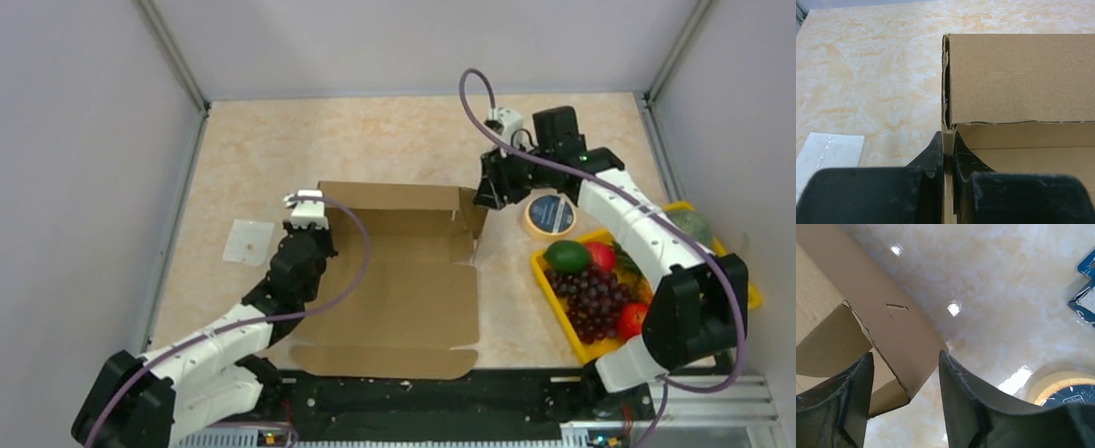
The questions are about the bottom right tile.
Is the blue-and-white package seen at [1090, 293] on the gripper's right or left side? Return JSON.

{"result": "right"}

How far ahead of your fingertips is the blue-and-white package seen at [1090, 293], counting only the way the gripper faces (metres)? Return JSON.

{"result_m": 0.090}

